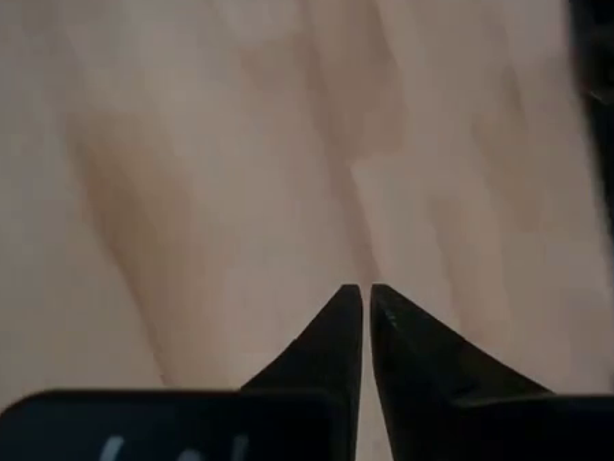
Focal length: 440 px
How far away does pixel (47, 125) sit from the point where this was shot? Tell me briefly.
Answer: Pixel (47, 125) appears at a camera distance of 21.2 centimeters.
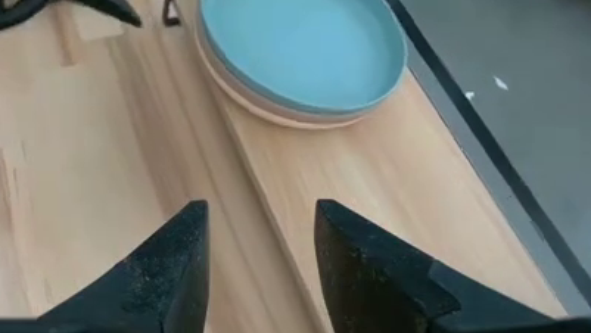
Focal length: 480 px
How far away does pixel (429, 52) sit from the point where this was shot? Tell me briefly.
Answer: Pixel (429, 52) appears at a camera distance of 195.5 centimeters.
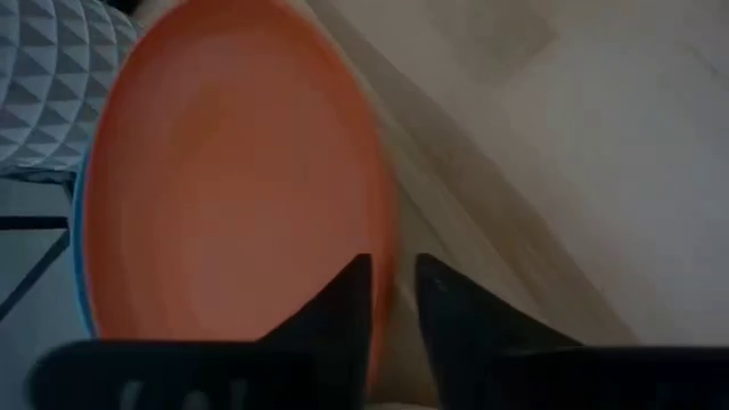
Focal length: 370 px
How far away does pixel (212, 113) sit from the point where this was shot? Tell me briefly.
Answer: Pixel (212, 113) appears at a camera distance of 19.0 centimeters.
